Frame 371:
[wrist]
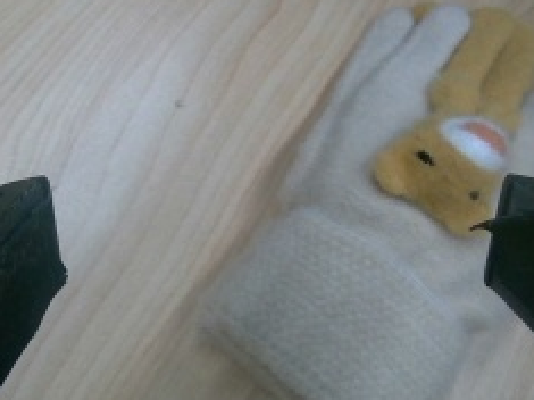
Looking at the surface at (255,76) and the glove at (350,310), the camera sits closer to the glove at (350,310).
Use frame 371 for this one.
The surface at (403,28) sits 227 mm from the camera.
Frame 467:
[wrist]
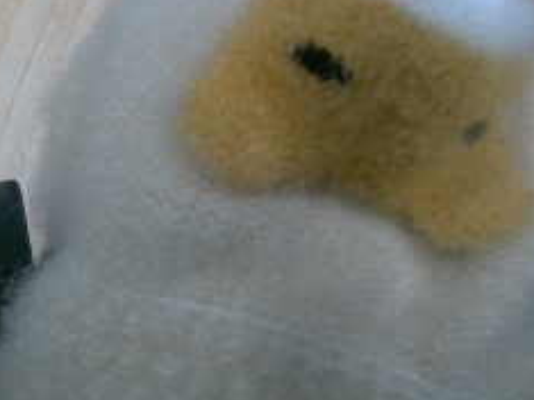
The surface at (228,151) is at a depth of 63 mm.
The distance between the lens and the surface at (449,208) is 71 mm.
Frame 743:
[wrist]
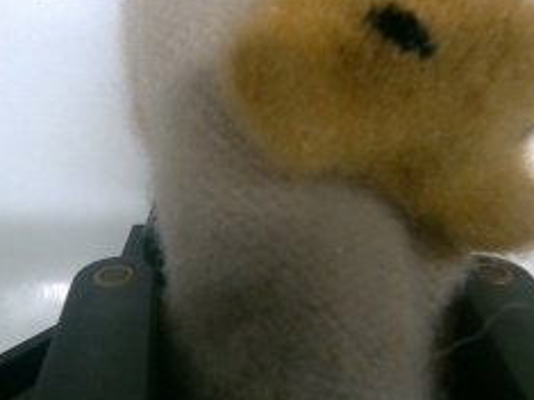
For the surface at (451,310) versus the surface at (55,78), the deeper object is the surface at (55,78).
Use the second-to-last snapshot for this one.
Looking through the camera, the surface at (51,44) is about 110 mm away.
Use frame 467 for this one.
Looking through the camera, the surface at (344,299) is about 65 mm away.
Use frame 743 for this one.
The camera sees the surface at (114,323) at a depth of 67 mm.
